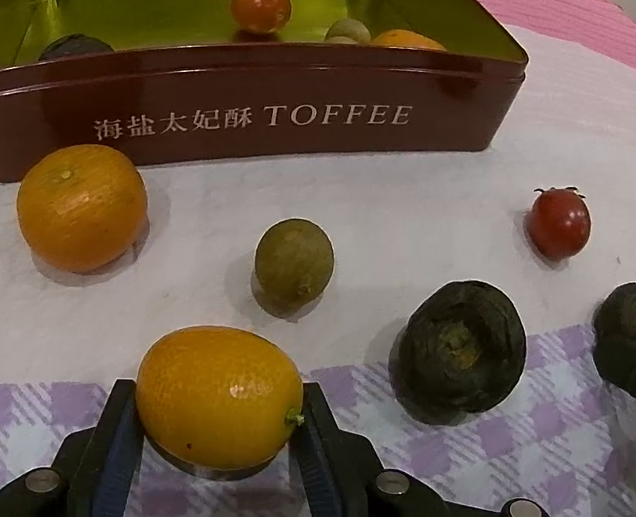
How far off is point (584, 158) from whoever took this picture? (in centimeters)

23.0 centimetres

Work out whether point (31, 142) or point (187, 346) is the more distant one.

point (31, 142)

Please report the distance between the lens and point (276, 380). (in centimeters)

10.0 centimetres

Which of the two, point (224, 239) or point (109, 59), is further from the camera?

point (224, 239)

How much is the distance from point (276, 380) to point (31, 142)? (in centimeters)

11.8 centimetres

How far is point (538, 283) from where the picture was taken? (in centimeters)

17.0 centimetres

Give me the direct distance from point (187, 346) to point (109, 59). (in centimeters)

9.0 centimetres

